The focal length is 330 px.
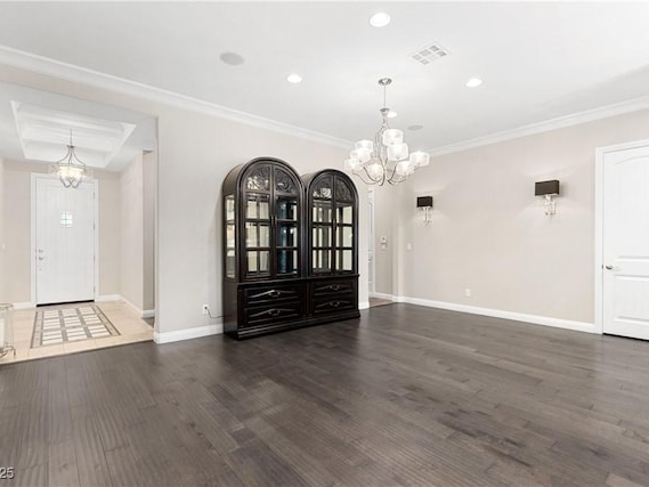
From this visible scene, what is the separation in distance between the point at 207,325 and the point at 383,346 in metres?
2.34

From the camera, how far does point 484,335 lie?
455 cm

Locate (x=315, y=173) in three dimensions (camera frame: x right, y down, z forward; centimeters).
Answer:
(-14, -105, 504)

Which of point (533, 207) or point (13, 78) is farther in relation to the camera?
point (533, 207)

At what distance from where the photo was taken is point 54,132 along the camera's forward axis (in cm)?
527

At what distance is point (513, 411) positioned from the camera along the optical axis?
251 centimetres

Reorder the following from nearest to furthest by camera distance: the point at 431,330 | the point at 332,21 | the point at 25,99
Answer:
the point at 332,21
the point at 25,99
the point at 431,330

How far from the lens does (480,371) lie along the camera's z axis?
129 inches

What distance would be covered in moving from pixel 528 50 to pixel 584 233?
2.91m

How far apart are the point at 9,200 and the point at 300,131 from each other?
5.84 m

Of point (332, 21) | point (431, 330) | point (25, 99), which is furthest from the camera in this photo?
point (431, 330)

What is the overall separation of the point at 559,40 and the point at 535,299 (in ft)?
12.1

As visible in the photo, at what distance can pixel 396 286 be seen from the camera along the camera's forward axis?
717cm

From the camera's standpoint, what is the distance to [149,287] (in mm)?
5507

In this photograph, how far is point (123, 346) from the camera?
394 centimetres

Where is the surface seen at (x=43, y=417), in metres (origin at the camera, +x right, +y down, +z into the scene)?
(-1.99, 1.24, 2.31)

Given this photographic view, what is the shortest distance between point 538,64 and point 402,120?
186cm

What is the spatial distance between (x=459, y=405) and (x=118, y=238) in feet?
24.8

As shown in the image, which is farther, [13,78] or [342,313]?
[342,313]

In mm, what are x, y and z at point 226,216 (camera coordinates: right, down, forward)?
(-1346, -374, 4528)

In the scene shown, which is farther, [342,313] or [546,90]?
[342,313]

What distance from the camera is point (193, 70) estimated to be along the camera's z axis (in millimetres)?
3483

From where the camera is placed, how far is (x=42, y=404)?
8.21ft
